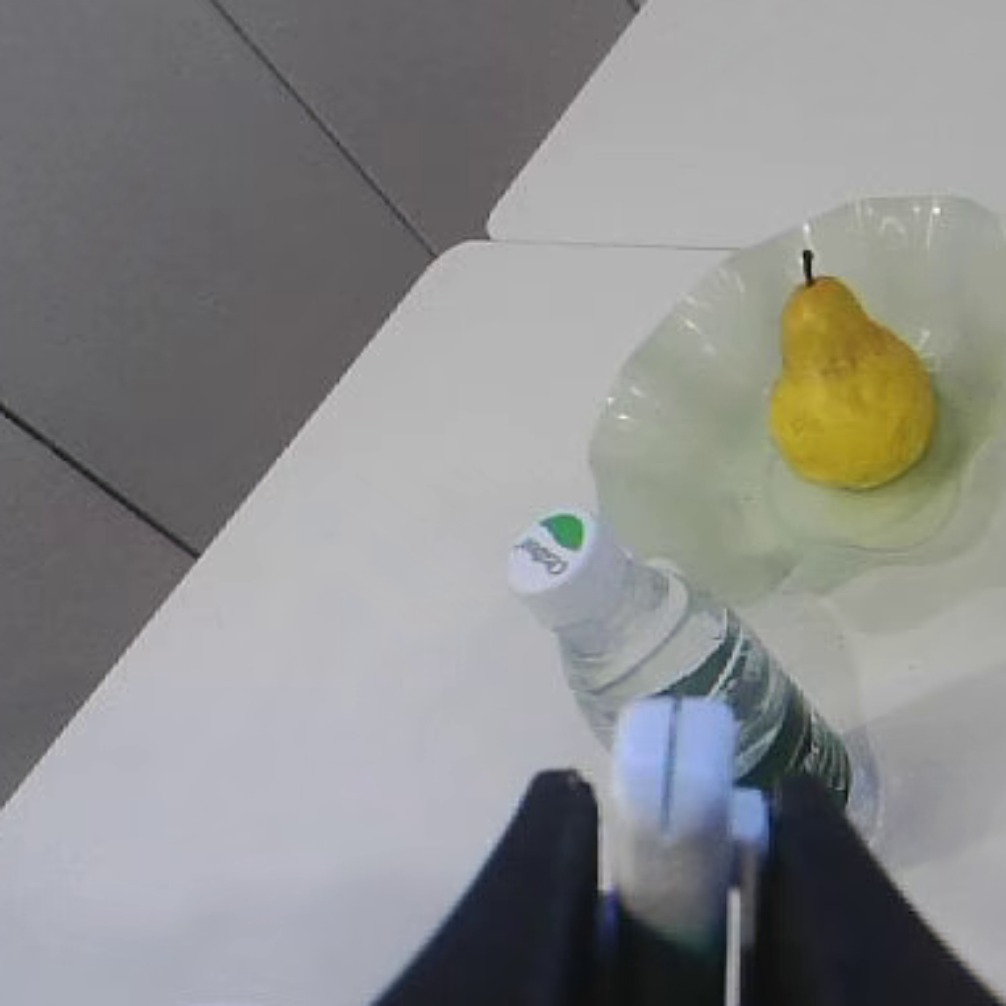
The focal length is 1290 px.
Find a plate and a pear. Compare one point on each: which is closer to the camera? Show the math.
Plate: pixel (696, 493), depth ≈ 59.9 cm
Pear: pixel (854, 391), depth ≈ 52.4 cm
Compare the depths: 52.4 < 59.9
Answer: pear
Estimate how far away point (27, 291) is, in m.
1.15
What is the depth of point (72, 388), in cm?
119.5
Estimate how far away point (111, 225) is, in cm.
119.9
